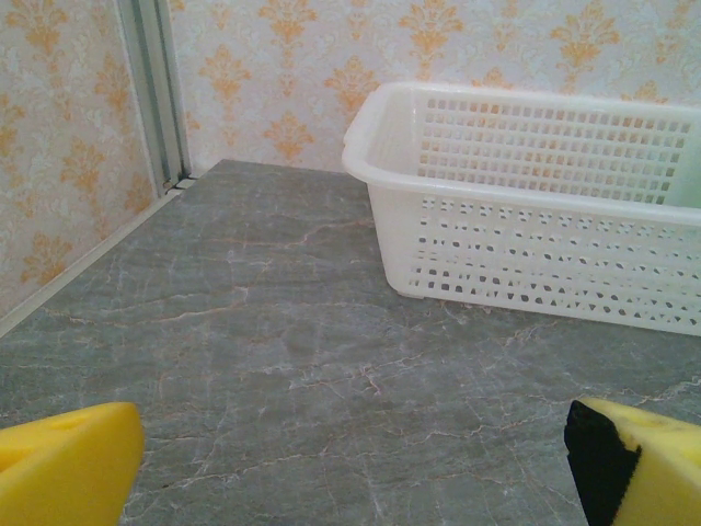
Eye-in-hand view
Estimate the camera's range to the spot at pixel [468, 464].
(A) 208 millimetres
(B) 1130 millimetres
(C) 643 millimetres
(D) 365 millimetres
A
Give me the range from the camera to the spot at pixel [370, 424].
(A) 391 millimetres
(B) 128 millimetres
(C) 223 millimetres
C
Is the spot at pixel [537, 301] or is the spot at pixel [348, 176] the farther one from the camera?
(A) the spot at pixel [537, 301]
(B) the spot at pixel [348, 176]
B
